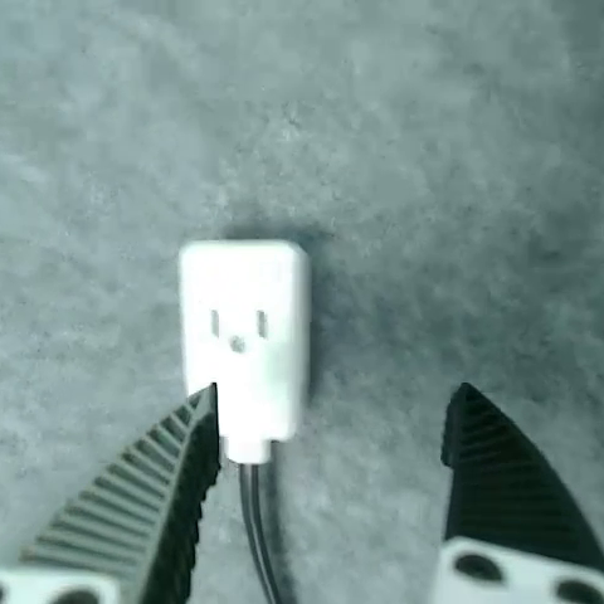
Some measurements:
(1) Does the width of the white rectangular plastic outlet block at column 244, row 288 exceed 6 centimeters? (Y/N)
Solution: N
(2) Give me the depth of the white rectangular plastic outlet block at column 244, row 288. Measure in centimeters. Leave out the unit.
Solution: 14.1
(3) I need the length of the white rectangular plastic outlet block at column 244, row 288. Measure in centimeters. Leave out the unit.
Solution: 5.9
